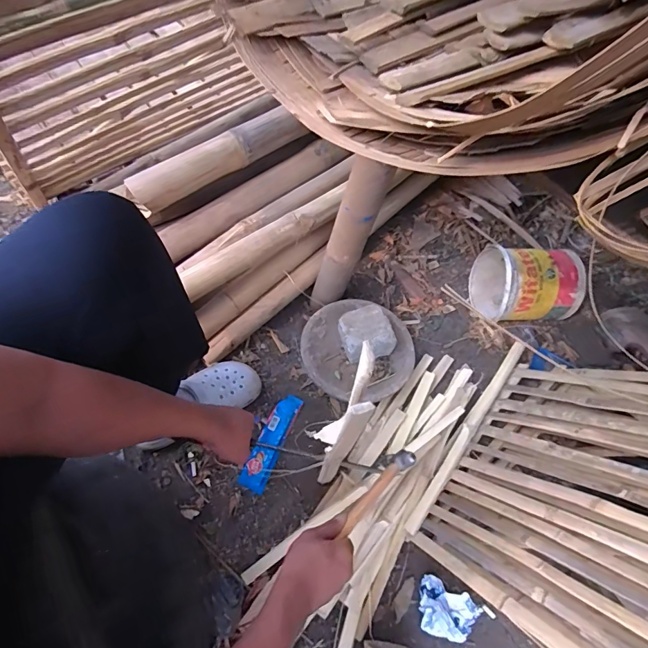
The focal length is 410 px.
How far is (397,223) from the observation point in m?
1.18

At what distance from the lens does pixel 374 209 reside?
739 mm

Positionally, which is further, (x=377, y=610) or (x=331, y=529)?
(x=377, y=610)

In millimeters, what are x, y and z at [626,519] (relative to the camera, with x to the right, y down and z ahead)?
(425, 276, 590)

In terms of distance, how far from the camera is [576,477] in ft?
2.27

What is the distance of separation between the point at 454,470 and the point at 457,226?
2.221 feet

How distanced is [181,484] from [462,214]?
1.00 meters

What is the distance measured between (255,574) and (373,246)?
0.82 meters

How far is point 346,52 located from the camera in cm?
37.9

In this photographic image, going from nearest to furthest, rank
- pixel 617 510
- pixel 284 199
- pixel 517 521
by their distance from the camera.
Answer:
pixel 617 510 < pixel 517 521 < pixel 284 199

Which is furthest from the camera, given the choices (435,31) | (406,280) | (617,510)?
(406,280)

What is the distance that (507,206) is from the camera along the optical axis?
1.22 meters

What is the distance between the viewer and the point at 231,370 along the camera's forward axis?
0.86 meters

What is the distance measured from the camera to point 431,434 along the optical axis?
0.84 metres

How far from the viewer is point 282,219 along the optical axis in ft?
2.94

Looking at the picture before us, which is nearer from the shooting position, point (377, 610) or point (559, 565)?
point (559, 565)

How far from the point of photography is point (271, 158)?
985 millimetres

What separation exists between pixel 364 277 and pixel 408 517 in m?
0.58

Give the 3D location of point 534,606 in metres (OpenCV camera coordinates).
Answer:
(0.306, 0.411, 0.605)

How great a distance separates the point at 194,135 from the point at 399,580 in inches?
43.25

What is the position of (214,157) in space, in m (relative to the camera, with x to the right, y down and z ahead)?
(-0.223, -0.339, 0.845)

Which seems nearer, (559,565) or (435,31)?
(435,31)

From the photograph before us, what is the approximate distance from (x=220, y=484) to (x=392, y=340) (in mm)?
451
